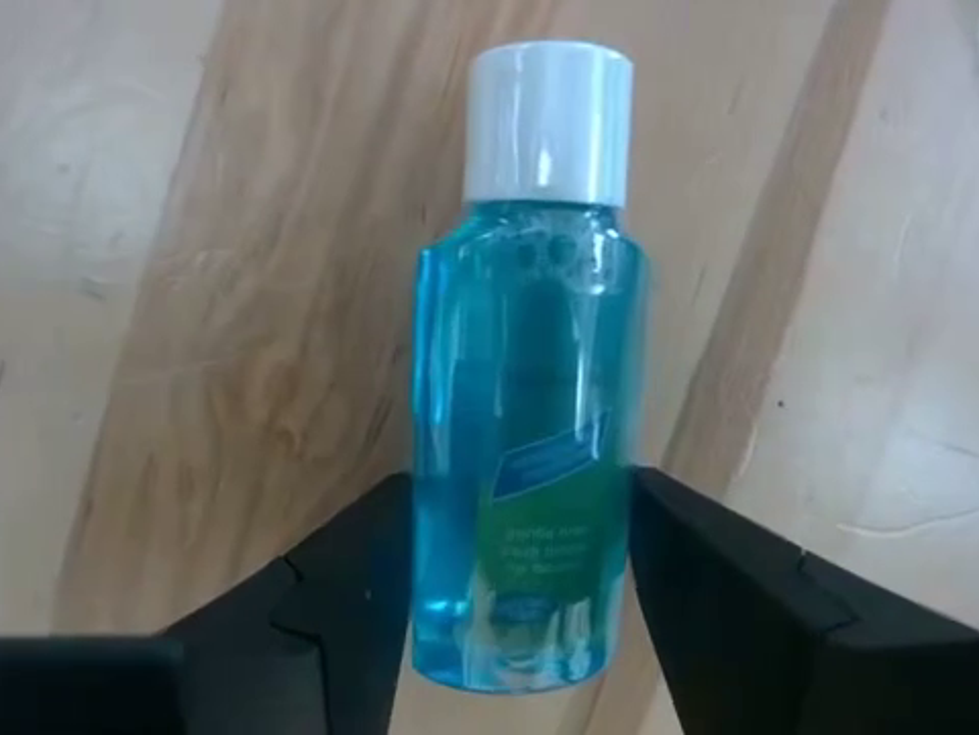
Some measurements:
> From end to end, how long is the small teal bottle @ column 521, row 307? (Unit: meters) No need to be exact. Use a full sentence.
The actual length of the small teal bottle @ column 521, row 307 is close to 0.08 m.
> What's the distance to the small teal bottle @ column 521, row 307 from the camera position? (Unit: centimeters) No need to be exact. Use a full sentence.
Measured from the camera, the small teal bottle @ column 521, row 307 is 8 cm away.
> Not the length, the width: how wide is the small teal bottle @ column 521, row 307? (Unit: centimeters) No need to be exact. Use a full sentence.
A grasp on the small teal bottle @ column 521, row 307 requires a jaw opening of about 3 cm.
